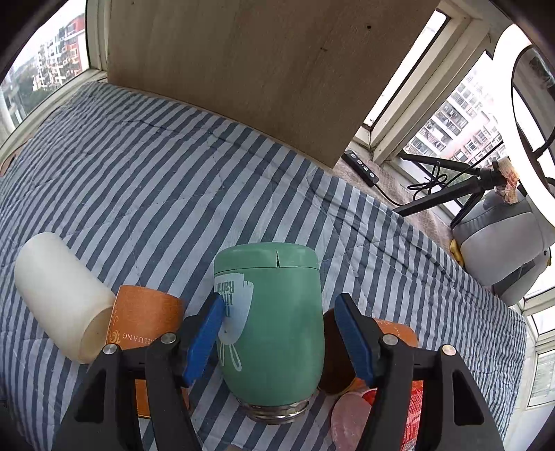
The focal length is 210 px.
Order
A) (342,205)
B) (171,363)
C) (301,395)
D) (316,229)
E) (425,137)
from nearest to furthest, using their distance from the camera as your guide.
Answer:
(171,363) → (301,395) → (316,229) → (342,205) → (425,137)

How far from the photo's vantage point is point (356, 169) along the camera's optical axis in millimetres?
305

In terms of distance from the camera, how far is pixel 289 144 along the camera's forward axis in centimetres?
28.7

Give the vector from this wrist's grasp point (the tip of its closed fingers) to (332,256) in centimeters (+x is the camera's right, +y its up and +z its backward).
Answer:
(5.6, 2.0, -9.3)

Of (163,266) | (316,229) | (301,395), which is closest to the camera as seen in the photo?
(301,395)

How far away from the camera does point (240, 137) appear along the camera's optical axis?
0.817 feet

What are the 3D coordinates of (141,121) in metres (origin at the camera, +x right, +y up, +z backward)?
(-0.199, 0.173, -0.227)

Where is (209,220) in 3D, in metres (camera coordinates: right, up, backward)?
(-0.068, 0.020, -0.202)

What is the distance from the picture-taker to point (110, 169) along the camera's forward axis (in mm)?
192

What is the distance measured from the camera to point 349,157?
303mm

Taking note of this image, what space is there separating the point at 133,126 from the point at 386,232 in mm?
384

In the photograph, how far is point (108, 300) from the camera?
0.114 m

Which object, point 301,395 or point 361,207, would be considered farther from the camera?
point 361,207

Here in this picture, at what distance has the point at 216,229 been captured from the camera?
20.1 centimetres

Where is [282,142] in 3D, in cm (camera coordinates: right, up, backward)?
(0.5, 14.1, -28.7)

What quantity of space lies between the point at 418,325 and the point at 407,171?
0.897ft

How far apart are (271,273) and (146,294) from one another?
0.084m

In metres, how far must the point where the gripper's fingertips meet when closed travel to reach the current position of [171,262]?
0.111

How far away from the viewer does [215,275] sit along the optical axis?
125 mm

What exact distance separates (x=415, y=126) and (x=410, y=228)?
163mm

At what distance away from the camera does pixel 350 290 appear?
0.698 feet

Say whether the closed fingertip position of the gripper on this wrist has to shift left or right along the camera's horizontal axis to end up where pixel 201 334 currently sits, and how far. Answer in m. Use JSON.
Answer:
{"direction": "left", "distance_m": 0.034}

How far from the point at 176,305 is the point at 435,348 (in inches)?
12.37

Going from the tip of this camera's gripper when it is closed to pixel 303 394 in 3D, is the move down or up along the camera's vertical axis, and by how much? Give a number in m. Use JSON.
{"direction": "down", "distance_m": 0.053}

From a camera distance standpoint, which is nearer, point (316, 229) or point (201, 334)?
point (201, 334)

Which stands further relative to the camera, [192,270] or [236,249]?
[192,270]

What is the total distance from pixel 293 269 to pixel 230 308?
41 millimetres
